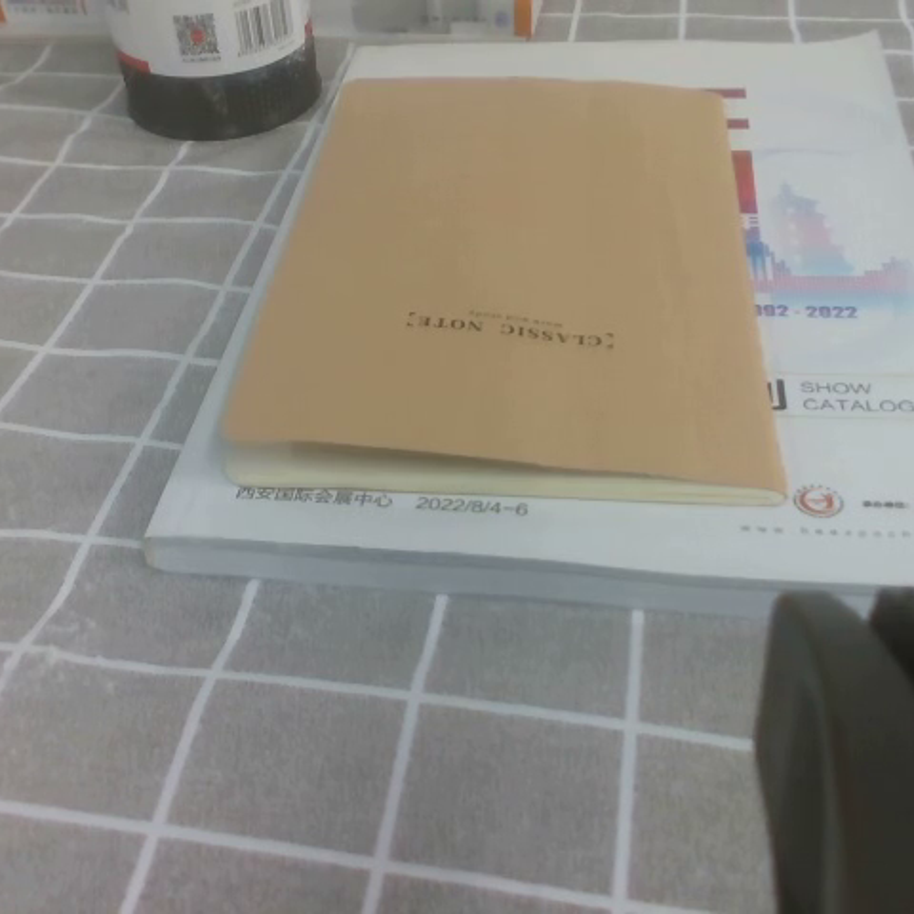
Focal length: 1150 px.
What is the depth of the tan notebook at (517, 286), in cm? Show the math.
True size: about 14.1 cm
Opposite edges: (272, 277), (750, 296)
Apparent size = sqrt((750 - 272)^2 + (296 - 277)^2) = 478 px
Depth = focal length * true size / apparent size = 1150 * 14.1 / 478 = 33.9 cm
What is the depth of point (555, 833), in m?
0.238
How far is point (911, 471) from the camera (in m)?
0.293
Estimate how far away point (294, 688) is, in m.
0.269
